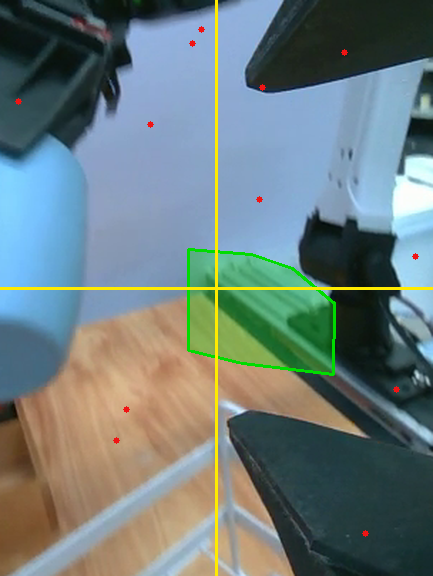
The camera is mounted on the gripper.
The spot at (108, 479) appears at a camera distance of 467 millimeters.
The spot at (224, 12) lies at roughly 759 millimeters from the camera.
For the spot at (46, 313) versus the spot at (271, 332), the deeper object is the spot at (271, 332).
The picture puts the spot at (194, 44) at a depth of 750 millimeters.
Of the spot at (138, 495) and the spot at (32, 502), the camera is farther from the spot at (32, 502).
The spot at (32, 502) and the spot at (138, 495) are 145 millimeters apart.
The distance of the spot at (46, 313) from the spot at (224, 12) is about 694 millimeters.
